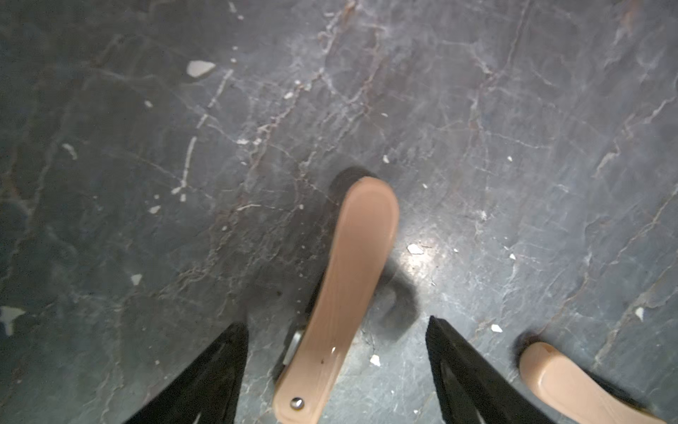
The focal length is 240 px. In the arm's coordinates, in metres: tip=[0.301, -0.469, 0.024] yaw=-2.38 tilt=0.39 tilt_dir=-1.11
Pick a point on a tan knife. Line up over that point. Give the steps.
Tan knife: pixel (352, 280)
Where the gripper would land: (338, 337)
Offset right in the image ≈ 0.004 m
Offset up in the image ≈ 0.025 m
Image right, in the arm's axes = (cos(yaw), sin(yaw)) = (cos(-2.38), sin(-2.38)) = (-0.724, -0.690)
Image up, in the arm's axes = (-sin(yaw), cos(yaw)) = (0.690, -0.724)
Move = offset right * image right + offset up * image up = 0.004 * (-0.724, -0.690) + 0.025 * (0.690, -0.724) = (0.014, -0.021) m
New position = tip + move = (0.301, -0.469) + (0.014, -0.021) = (0.315, -0.490) m
Length of the move = sqrt(0.014^2 + (-0.021)^2) = 0.025 m
Lined up before the move (within 0.02 m)? 0.025 >= 0.02, so no
